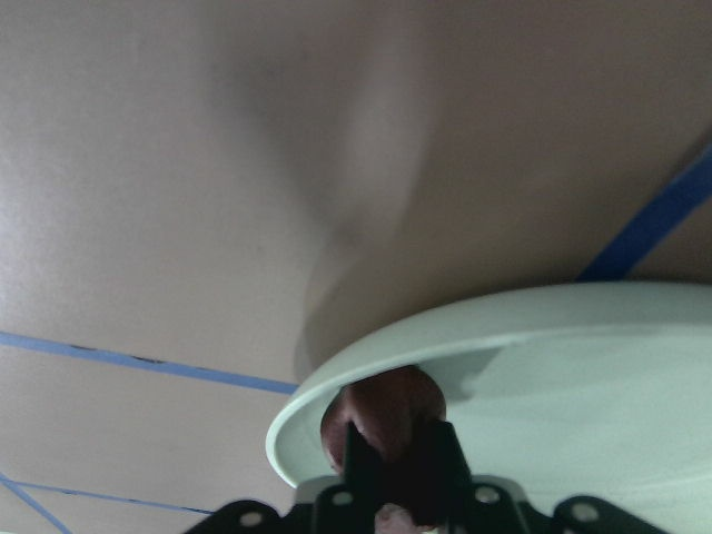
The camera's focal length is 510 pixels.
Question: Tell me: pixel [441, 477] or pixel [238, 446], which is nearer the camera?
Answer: Pixel [441, 477], I think.

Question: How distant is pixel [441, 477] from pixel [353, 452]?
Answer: Best guess: 2.4 centimeters.

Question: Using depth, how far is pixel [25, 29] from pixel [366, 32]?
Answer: About 5.8 centimeters apart.

